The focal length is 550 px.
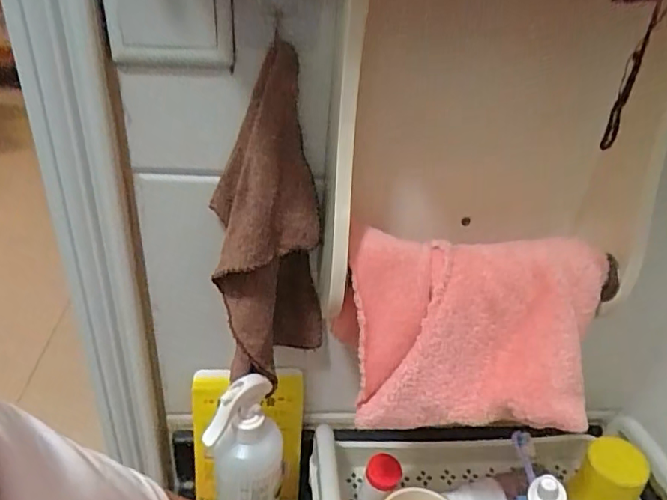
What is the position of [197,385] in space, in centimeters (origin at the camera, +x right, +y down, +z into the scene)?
(-14.3, 14.2, 57.5)

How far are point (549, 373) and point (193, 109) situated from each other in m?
0.336

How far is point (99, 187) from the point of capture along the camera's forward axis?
17.58 inches

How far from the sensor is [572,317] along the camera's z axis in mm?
404

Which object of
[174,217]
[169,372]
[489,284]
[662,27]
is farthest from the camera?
[169,372]

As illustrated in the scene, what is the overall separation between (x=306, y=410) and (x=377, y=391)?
8.66 inches

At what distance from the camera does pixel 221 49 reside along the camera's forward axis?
40.7 cm

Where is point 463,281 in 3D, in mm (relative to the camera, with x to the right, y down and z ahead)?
(97, 23, 410)

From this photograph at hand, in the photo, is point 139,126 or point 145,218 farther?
point 145,218

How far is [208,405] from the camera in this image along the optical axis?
582 mm

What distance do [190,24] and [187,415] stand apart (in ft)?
1.383

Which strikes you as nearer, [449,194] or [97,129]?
[97,129]

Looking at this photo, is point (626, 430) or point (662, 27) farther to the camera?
point (626, 430)

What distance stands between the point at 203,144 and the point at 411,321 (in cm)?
21.8

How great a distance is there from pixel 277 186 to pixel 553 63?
0.690 ft

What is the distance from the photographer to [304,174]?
1.446 ft

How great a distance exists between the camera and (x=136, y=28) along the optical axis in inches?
15.29

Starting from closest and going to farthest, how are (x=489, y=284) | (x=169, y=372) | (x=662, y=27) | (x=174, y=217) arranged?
(x=662, y=27) → (x=489, y=284) → (x=174, y=217) → (x=169, y=372)

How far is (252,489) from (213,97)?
353 millimetres

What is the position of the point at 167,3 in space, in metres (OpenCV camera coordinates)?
(-0.115, -0.171, 0.380)

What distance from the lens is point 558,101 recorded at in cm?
34.6

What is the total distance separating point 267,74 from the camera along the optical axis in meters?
0.398

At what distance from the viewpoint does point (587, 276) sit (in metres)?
0.415
